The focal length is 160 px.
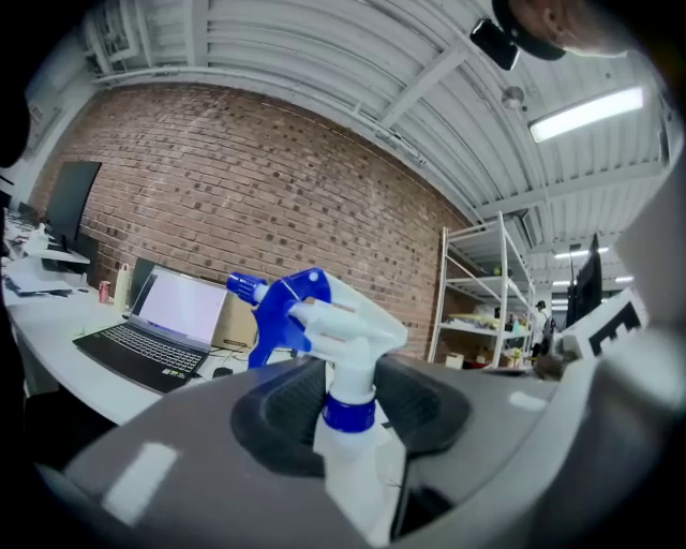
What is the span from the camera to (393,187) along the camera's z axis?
1.287 meters

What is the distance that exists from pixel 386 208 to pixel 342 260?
1.941 ft

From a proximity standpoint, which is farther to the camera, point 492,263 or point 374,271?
point 492,263

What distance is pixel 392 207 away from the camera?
125.9 cm

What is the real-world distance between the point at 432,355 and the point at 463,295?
907 millimetres

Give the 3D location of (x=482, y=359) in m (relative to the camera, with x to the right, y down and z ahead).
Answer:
(1.612, 0.999, 1.411)

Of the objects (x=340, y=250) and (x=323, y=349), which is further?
(x=340, y=250)

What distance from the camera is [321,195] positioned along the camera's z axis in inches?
39.05

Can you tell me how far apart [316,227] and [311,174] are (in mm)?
383

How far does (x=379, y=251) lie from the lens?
117.5 cm

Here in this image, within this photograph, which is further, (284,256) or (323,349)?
(284,256)

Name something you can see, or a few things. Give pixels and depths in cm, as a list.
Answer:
- white spray bottle [346, 332]: 9.1 cm

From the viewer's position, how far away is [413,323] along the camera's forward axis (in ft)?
4.251

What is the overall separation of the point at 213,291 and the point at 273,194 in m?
0.643

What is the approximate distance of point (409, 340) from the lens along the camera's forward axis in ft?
4.177

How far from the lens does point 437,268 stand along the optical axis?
4.885ft

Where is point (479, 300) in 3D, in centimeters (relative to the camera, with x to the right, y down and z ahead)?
(193.0, 38.1, 190.4)

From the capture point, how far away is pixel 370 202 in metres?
1.161
